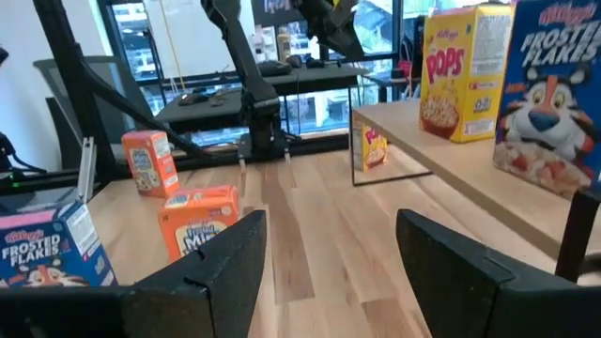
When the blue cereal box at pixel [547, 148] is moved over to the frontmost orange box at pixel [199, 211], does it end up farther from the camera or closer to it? farther
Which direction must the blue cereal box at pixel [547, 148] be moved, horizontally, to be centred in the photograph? left
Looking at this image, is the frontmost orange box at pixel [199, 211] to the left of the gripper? yes
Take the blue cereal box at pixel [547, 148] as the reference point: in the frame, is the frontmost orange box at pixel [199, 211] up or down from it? down
